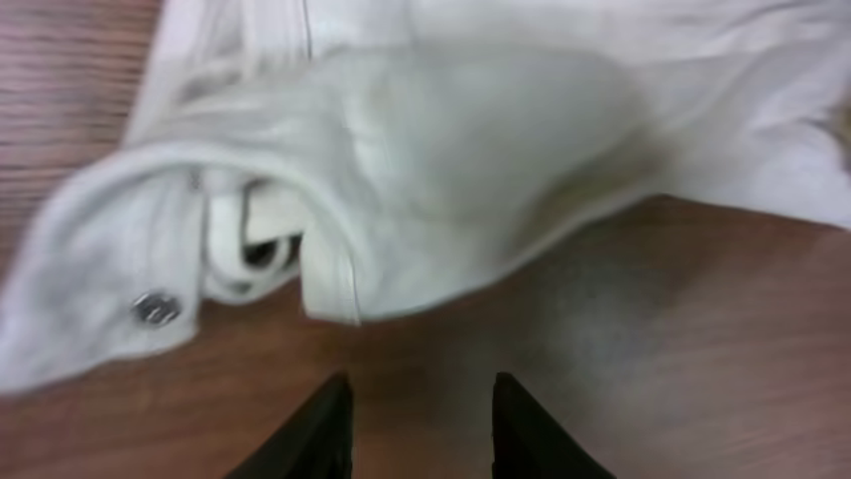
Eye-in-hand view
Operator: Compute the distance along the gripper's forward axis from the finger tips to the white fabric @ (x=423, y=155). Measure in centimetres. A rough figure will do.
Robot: 6 cm.
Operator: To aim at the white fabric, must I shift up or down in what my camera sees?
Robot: Up.
